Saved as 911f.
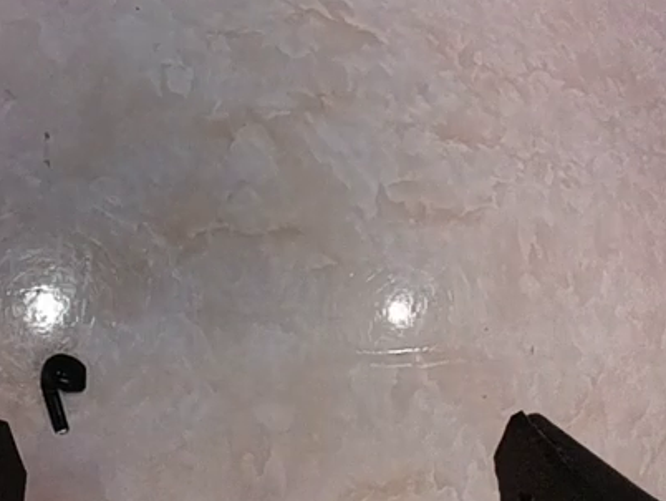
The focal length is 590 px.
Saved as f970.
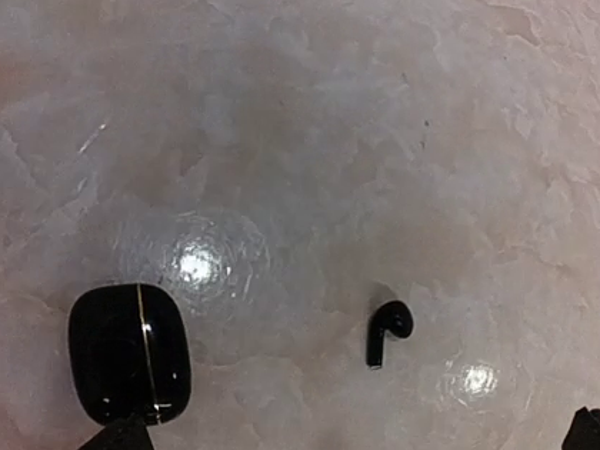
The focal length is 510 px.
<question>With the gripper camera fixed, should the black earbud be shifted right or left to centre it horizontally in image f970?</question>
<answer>Left.</answer>
